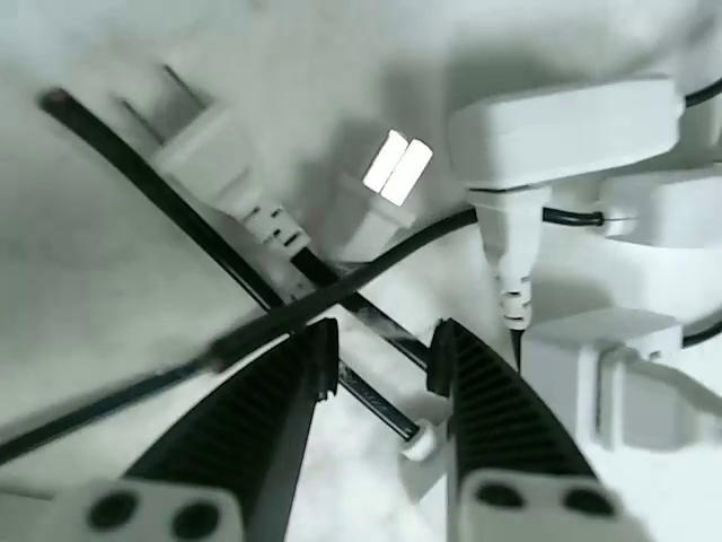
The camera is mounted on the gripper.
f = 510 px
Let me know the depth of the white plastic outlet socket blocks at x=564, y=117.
11.8 cm
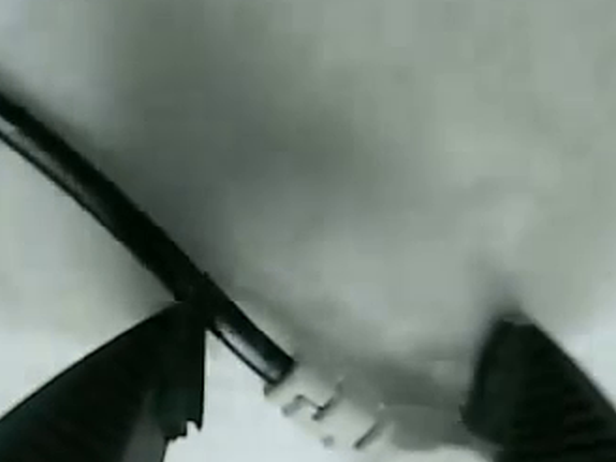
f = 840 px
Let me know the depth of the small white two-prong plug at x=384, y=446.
12.9 cm
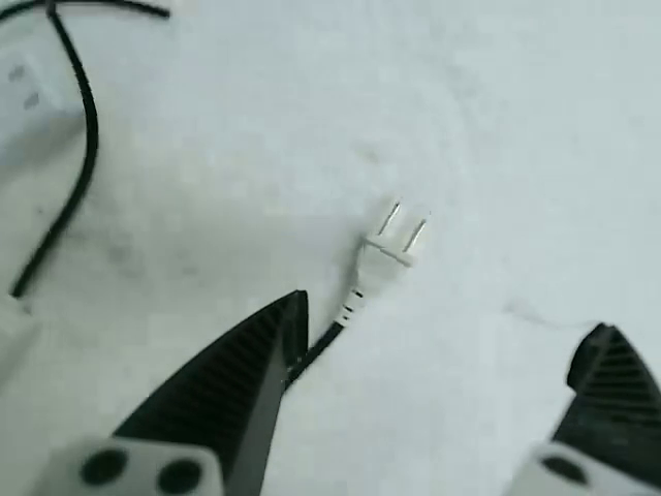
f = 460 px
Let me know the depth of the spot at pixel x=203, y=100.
19.7 cm
